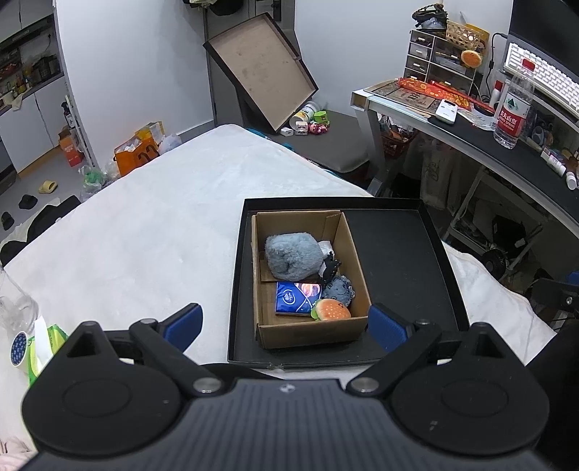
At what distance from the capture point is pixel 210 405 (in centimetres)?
4.9

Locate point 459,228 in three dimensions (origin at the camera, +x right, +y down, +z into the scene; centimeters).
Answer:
(60.0, -5.1, 78.9)

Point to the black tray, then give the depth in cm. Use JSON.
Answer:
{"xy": [405, 261], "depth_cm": 48.9}

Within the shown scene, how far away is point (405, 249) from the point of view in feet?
1.66

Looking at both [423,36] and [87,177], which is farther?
[87,177]

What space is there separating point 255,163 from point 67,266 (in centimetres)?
55.3

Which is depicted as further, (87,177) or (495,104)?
(87,177)

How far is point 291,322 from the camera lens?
0.40 meters

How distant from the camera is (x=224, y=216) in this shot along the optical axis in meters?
0.57

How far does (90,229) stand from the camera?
0.54 meters

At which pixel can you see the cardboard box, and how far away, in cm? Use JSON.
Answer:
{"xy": [352, 254], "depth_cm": 39.1}

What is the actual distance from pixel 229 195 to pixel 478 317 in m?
0.60

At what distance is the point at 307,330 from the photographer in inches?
12.81

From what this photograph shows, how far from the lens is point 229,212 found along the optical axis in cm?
57.4

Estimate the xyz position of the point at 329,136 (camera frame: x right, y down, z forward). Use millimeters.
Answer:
(151, -374, 881)

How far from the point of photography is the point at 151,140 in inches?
50.79

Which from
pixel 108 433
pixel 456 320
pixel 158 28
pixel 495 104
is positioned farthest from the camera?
pixel 158 28

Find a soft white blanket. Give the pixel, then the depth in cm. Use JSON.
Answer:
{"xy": [163, 225], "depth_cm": 55.1}

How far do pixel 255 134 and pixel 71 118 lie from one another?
1.39m

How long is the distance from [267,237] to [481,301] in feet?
1.44
